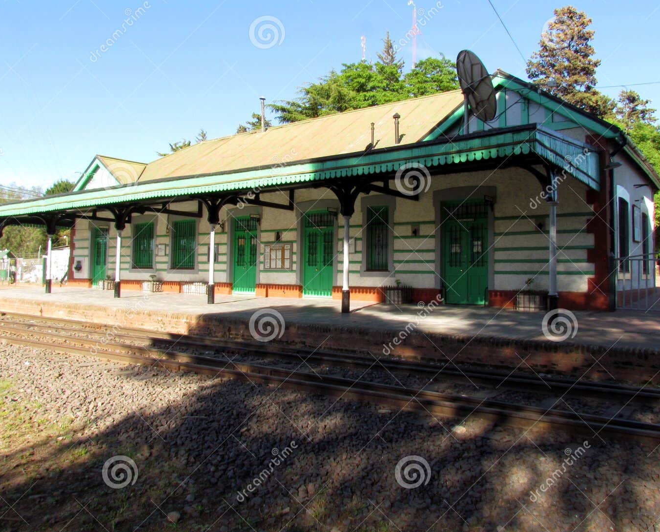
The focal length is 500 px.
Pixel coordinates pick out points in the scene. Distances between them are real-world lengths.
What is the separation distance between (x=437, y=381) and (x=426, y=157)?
15.5ft

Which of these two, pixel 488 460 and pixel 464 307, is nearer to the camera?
pixel 488 460

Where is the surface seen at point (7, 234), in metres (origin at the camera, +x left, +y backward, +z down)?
(31.02, -48.64, -3.08)

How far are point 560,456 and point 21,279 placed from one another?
32.1 metres

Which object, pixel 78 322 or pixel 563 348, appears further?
pixel 78 322

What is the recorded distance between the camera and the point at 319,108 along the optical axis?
3382 cm

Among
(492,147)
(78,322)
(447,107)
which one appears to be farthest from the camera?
(447,107)

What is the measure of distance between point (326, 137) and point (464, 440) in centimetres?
1378

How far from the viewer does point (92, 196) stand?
1663cm

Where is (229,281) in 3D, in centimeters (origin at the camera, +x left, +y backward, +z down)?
(346, -1730, 53)

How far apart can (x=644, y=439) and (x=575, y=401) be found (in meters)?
1.32

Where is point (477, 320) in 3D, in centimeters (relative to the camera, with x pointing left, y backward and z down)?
(-281, -946, 105)

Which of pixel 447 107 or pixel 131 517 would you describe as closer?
pixel 131 517

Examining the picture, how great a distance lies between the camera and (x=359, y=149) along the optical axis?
48.0 ft

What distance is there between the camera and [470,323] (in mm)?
9109

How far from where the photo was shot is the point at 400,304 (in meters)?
13.0

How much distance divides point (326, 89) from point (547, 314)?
27.6 m

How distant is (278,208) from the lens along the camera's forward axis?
1546cm

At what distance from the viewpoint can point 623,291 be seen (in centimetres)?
1205

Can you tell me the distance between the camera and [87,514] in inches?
132

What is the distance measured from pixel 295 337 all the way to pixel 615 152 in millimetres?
8771

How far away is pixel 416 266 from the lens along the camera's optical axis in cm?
1327

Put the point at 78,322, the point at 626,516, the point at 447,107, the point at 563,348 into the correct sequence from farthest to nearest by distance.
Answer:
the point at 447,107, the point at 78,322, the point at 563,348, the point at 626,516
